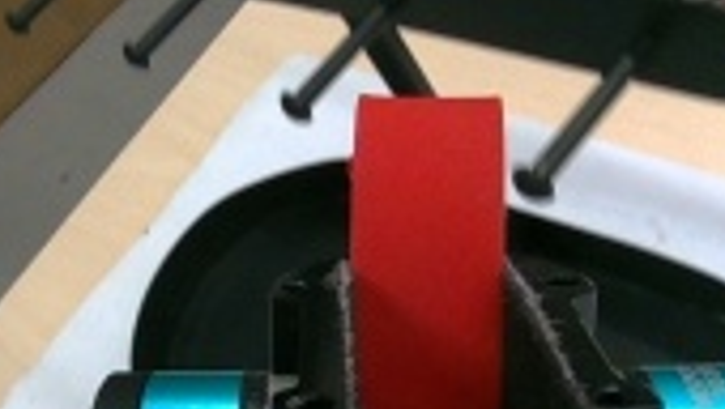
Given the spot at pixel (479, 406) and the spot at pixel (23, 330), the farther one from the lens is the spot at pixel (23, 330).
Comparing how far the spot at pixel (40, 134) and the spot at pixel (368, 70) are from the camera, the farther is the spot at pixel (40, 134).
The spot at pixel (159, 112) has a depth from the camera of 58cm.
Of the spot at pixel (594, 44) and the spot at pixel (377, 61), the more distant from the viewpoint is the spot at pixel (377, 61).
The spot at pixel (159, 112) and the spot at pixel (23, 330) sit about 16cm from each other.
